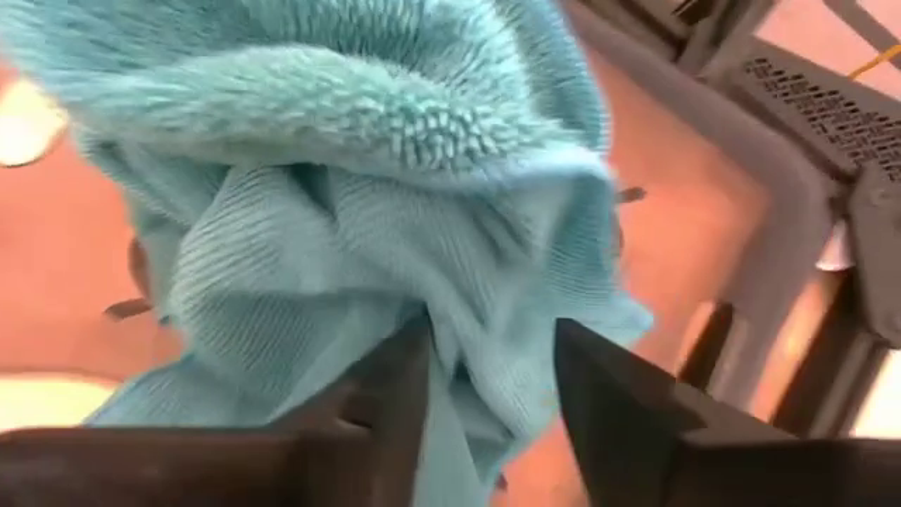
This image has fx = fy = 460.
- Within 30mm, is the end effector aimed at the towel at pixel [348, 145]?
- no
